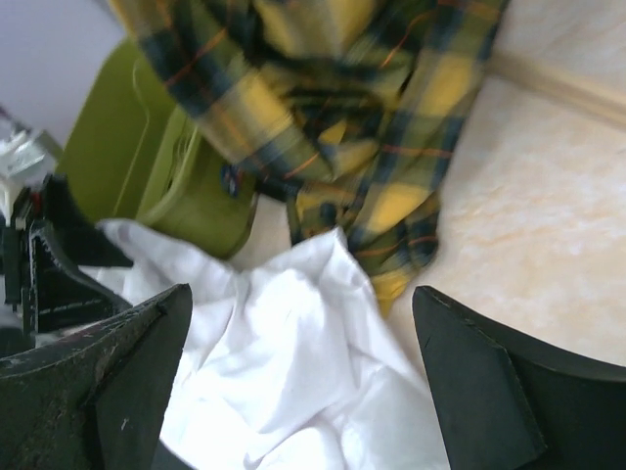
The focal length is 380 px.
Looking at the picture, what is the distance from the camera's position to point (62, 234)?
0.39 meters

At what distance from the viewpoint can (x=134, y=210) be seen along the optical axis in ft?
2.19

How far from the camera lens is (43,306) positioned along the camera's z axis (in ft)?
1.05

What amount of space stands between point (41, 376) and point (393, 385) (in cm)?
34.5

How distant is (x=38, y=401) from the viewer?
2.48 inches

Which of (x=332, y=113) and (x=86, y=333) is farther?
(x=332, y=113)

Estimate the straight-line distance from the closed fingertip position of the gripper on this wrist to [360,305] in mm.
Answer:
264

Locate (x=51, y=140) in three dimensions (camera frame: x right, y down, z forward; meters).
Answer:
(-0.223, -0.083, 0.323)

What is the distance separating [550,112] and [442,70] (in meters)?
0.19

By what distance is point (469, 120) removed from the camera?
0.49m

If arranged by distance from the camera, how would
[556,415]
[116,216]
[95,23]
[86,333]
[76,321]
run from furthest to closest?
[95,23] → [116,216] → [76,321] → [86,333] → [556,415]

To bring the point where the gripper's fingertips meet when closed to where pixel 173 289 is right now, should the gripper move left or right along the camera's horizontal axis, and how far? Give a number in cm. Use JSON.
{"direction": "left", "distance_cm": 4.4}

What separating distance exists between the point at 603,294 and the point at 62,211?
1.753ft

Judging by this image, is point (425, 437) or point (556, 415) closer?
point (556, 415)

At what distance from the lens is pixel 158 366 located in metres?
0.11

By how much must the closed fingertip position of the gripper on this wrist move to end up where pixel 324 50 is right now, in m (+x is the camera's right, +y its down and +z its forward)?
(0.013, -0.180, 0.176)

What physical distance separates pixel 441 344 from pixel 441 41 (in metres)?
0.30

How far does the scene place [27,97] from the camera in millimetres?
778

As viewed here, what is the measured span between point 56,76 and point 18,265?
0.71 meters

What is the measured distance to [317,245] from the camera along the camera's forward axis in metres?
0.44

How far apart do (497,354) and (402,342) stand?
34.4 centimetres

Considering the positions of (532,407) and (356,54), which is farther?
(356,54)

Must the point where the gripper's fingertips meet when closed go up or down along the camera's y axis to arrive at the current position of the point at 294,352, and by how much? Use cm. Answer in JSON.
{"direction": "down", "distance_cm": 8.6}

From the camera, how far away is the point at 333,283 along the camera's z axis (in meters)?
0.41

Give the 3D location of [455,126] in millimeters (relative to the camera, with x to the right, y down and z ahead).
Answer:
(145, -113, 387)

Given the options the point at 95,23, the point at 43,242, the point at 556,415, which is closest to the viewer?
the point at 556,415

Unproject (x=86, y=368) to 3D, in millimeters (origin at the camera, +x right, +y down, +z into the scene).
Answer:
(-46, 26, 77)
